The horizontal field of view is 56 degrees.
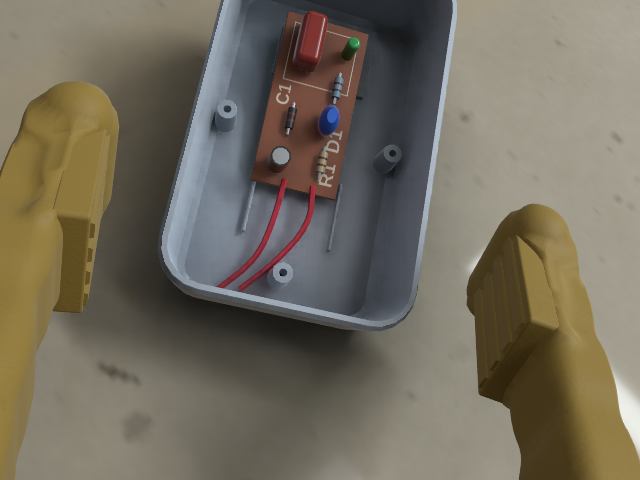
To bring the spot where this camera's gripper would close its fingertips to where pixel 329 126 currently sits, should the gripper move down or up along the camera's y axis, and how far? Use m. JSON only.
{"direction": "up", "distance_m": 0.022}

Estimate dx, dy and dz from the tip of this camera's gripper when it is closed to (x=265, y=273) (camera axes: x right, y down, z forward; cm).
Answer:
(-1.2, 1.7, 2.4)

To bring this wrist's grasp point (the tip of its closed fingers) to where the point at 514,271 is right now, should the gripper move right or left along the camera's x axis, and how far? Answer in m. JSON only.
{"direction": "right", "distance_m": 0.041}

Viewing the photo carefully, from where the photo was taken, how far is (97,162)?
105mm

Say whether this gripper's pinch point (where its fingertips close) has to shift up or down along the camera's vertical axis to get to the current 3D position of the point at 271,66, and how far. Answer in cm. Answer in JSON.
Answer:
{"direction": "up", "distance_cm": 4.3}

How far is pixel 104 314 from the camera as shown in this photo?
0.15 metres

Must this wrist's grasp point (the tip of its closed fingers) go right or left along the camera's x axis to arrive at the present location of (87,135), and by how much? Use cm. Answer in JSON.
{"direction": "left", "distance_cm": 4.0}

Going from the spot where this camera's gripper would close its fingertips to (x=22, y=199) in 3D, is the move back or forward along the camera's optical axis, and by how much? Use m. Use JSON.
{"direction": "back", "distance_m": 0.041}

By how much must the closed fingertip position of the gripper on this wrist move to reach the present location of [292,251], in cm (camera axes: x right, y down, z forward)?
(-0.5, 1.1, 3.1)

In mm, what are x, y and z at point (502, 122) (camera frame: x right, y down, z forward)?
(65, -42, 215)

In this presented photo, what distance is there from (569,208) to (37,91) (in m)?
0.17

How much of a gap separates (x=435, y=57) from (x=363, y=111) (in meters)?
0.03

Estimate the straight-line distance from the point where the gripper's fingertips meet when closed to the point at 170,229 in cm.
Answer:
3.2

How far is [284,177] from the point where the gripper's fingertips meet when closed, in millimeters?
32

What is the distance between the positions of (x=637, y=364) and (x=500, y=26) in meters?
0.14

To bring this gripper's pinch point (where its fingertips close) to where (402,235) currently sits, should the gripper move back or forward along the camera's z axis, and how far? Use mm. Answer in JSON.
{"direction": "forward", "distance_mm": 23}

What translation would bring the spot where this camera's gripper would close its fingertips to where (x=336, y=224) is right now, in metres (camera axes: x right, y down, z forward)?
(0.007, 0.004, 0.035)

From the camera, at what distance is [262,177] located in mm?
164

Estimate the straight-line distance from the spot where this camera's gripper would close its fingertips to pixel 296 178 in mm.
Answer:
32

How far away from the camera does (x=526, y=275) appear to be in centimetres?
11.7
